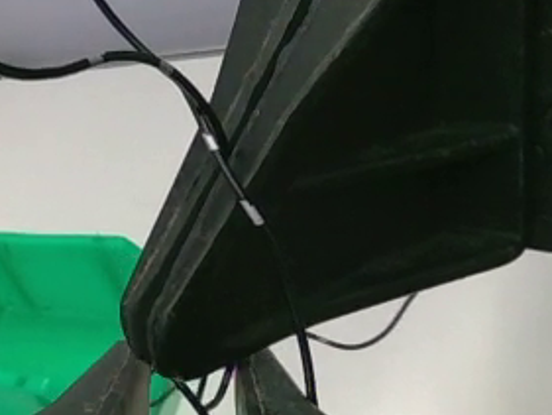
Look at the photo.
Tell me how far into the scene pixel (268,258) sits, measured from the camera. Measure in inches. Looks like 5.0 inches.
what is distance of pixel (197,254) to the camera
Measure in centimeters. The camera is 12.2 centimeters from pixel (197,254).
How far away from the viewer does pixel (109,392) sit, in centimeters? Roughly 10.9 centimeters from the viewpoint.
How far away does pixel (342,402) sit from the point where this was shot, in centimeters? Somewhere near 45.8 centimeters.
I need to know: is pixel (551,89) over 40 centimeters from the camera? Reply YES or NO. NO.
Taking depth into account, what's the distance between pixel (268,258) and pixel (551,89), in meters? I get 0.065 meters.
